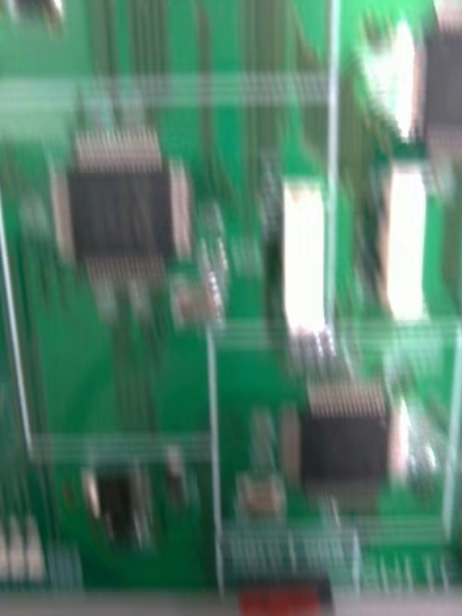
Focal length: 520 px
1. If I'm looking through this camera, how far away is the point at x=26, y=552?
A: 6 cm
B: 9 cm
A: 6 cm
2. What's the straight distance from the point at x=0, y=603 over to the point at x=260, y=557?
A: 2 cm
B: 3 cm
B: 3 cm
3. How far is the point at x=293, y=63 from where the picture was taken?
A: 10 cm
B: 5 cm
B: 5 cm
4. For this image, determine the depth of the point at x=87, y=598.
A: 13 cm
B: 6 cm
B: 6 cm
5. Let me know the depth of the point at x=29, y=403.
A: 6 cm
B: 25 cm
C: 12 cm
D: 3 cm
A: 6 cm
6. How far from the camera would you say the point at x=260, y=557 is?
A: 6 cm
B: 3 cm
A: 6 cm
